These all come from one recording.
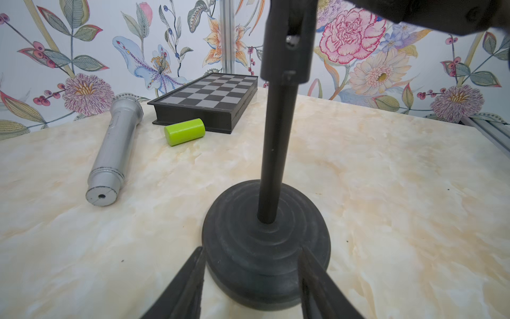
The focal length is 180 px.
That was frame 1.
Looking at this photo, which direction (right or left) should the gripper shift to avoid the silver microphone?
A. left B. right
B
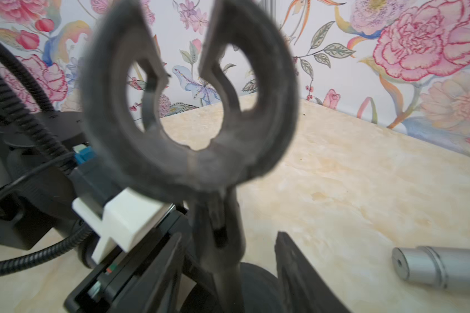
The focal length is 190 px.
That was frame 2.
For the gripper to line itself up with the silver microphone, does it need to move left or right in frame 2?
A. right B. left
A
